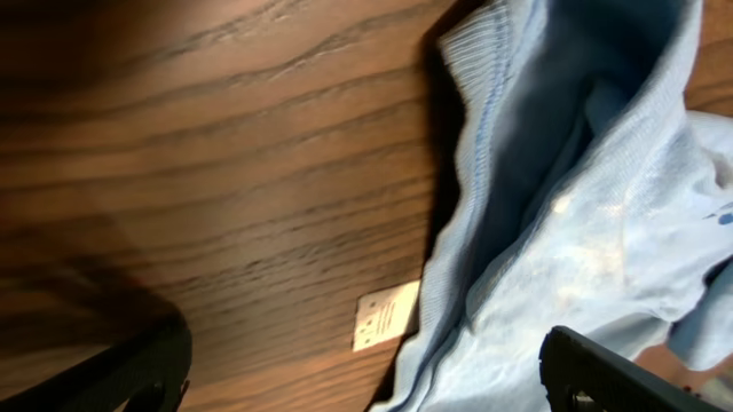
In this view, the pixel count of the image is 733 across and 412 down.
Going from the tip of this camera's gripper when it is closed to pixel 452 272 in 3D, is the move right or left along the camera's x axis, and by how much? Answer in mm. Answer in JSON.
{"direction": "right", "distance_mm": 32}

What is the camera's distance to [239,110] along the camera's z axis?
0.252 feet

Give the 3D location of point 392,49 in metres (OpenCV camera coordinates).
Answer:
(0.006, -0.036, 0.085)

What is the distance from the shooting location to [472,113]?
93mm

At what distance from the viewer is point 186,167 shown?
0.078 meters

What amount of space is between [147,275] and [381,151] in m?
0.064

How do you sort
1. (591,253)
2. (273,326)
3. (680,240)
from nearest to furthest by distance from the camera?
(273,326) → (591,253) → (680,240)

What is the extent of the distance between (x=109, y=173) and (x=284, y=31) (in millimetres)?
44

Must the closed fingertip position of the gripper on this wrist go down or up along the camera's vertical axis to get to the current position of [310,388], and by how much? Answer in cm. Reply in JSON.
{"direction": "down", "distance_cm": 3.3}

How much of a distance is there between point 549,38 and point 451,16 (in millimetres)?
29

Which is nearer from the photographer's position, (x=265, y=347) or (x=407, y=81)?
(x=407, y=81)

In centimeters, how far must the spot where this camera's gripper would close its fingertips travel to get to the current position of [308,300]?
2.5

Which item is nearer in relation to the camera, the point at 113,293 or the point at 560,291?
the point at 113,293

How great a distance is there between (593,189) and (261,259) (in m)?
0.093

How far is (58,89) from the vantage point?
0.062m

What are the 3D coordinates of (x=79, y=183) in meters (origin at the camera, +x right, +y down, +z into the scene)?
(-0.055, -0.005, 0.071)

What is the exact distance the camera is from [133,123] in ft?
0.229

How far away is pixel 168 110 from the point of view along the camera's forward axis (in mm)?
71

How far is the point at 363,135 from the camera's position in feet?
0.306

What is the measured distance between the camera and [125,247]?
80mm

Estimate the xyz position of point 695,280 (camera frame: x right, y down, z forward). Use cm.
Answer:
(22.8, 5.1, 25.6)

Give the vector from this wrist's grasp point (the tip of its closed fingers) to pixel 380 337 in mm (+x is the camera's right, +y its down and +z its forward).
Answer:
(6, 15, 43)

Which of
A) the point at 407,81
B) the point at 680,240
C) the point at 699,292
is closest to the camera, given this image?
the point at 407,81

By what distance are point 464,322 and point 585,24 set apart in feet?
0.341

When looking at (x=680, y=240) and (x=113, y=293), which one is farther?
(x=680, y=240)

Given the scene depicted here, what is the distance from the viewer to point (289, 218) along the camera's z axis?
95mm

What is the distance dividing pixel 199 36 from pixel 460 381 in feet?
0.558
